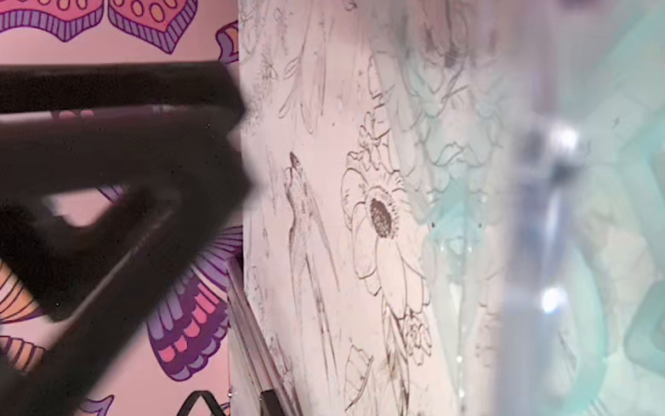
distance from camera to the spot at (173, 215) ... 102 millimetres
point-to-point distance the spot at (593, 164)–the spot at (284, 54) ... 289 millimetres
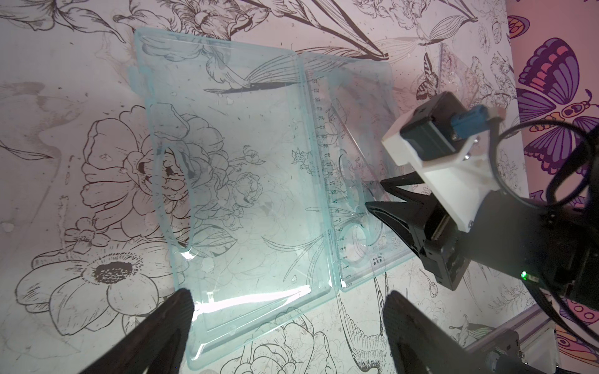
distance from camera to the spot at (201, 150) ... 188 millimetres
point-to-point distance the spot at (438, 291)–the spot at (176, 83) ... 420 millimetres
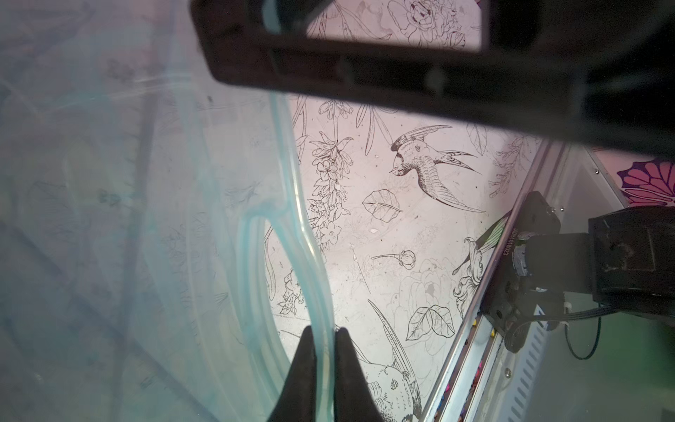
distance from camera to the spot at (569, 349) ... 328 millimetres
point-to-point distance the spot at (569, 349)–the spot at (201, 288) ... 475 millimetres
